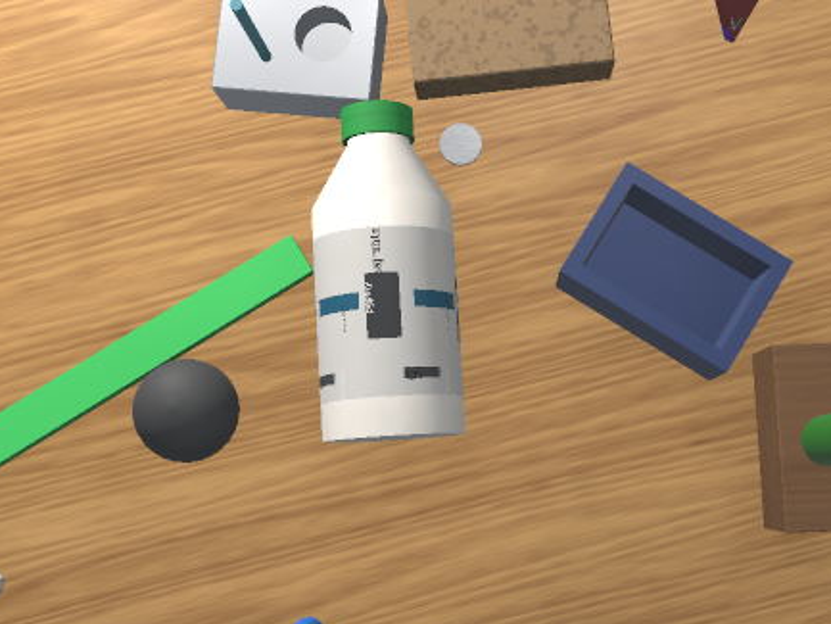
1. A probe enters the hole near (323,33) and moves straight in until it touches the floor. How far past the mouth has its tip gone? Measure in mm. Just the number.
18
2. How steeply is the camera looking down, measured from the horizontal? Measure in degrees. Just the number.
81
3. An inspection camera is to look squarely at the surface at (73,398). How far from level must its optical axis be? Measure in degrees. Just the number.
90
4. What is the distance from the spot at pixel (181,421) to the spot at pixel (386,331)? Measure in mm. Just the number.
90
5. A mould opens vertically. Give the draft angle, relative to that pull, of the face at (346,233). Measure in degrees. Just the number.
65
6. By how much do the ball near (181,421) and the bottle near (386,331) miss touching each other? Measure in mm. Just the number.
36
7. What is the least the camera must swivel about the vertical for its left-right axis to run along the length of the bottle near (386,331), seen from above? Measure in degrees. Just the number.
87
